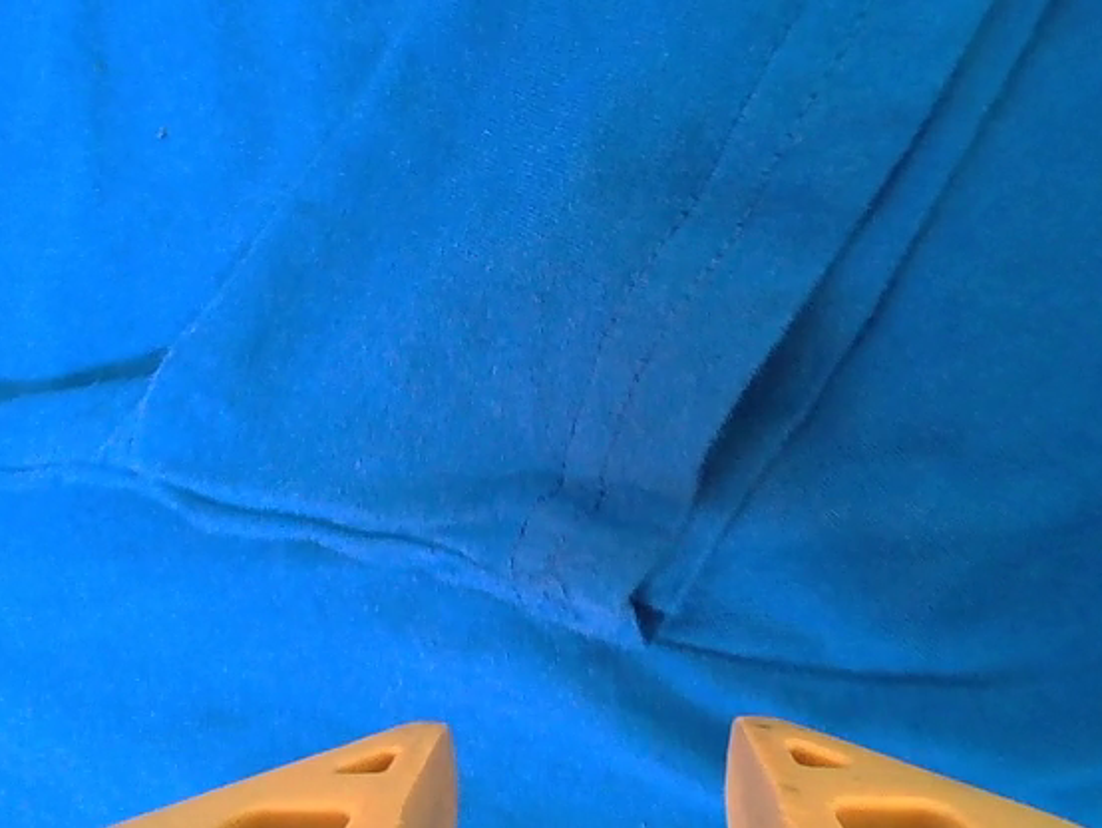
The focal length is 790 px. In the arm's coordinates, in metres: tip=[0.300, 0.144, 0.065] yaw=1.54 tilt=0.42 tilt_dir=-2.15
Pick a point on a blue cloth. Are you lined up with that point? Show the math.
Blue cloth: pixel (573, 383)
Spot straight below the gripper: (672, 636)
Gap right in the picture ~ -0.017 m
Gap up in the picture ~ 0.039 m
Picture right, in the arm's axes = (cos(yaw), sin(yaw)) = (cos(1.54), sin(1.54)) = (0.031, 1.000)
Picture up, in the arm's axes = (-sin(yaw), cos(yaw)) = (-1.000, 0.031)
Move = gap right * picture right + gap up * picture up = -0.017 * (0.031, 1.000) + 0.039 * (-1.000, 0.031) = (-0.040, -0.016) m
Target = tip + move = (0.300, 0.144) + (-0.040, -0.016) = (0.260, 0.128) m
Distance to move = sqrt((-0.040)**2 + (-0.016)**2) = 0.043 m
Lined up (within 0.02 m)? 0.043 >= 0.02, so no
